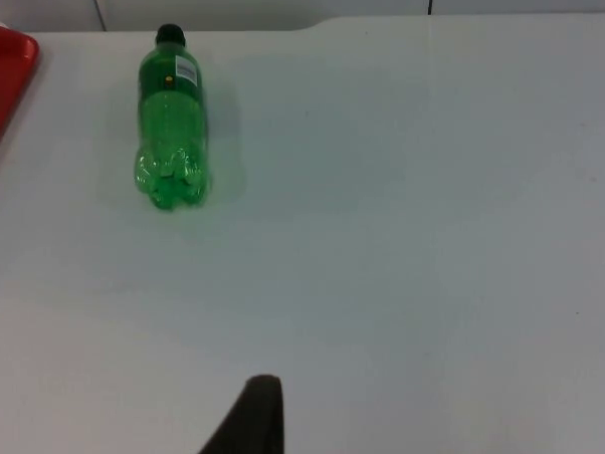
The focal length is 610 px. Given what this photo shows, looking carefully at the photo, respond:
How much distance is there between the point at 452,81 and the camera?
25.83 inches

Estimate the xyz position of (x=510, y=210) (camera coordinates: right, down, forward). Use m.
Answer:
(0.179, -0.014, 0.531)

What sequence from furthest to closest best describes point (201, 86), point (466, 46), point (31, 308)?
point (466, 46) > point (201, 86) > point (31, 308)

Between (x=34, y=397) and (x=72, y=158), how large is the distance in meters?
0.253

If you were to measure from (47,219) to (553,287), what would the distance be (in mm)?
429

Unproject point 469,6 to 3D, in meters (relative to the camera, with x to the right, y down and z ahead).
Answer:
(0.196, -0.258, 0.732)

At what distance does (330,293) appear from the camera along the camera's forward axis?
48.0 cm

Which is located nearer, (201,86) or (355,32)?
(201,86)

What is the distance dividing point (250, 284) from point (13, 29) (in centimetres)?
52.5

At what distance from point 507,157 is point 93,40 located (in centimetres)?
49.1

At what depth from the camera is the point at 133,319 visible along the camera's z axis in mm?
473

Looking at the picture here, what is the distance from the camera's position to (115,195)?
565 millimetres

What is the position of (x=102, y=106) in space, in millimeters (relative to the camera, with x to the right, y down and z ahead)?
(-210, -126, 653)

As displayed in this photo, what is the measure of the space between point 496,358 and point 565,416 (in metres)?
0.057

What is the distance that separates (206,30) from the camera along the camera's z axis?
77.2 cm

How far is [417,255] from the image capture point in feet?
1.647

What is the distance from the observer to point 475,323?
1.495 feet

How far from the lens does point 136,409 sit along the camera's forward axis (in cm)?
42.3

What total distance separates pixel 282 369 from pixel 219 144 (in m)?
0.258

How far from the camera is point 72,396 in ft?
1.417

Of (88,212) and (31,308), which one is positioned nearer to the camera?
(31,308)

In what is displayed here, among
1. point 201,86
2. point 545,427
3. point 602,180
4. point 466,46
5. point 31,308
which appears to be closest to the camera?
point 545,427

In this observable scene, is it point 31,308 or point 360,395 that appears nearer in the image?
point 360,395
